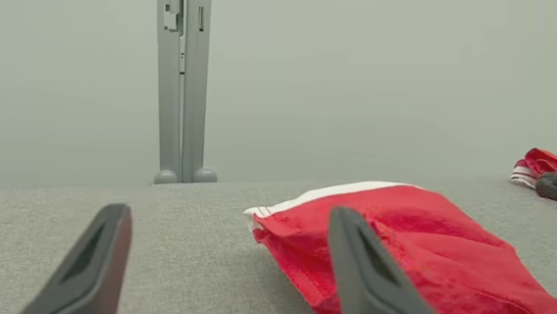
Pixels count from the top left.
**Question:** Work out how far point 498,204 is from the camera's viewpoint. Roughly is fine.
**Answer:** 0.50 m.

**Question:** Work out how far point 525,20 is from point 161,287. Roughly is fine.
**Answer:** 0.82 m.

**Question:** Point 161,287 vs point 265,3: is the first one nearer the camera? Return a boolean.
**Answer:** True

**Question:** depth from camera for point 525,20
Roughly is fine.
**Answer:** 0.88 m.

